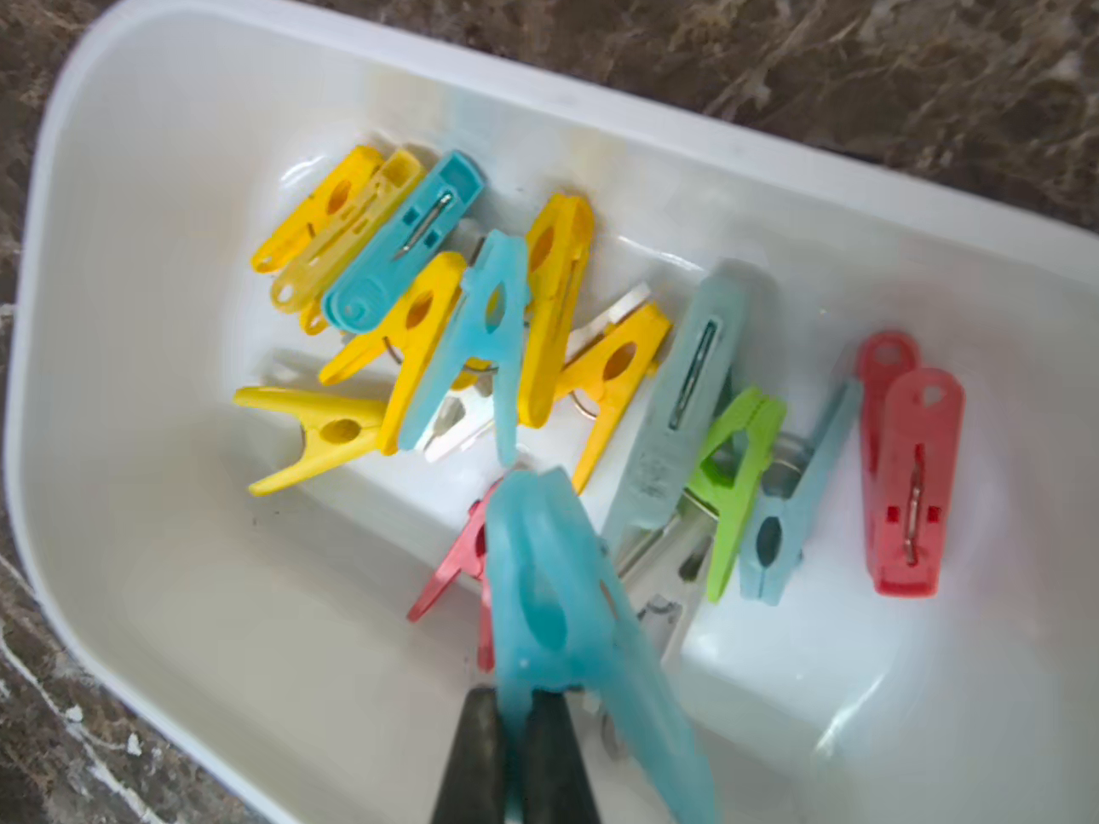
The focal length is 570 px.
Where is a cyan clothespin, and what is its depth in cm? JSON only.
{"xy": [781, 524], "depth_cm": 14.1}
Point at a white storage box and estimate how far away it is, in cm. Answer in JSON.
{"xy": [1008, 740], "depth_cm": 10.8}
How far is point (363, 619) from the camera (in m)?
0.191
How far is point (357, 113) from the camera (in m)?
0.167
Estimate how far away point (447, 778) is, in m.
0.073
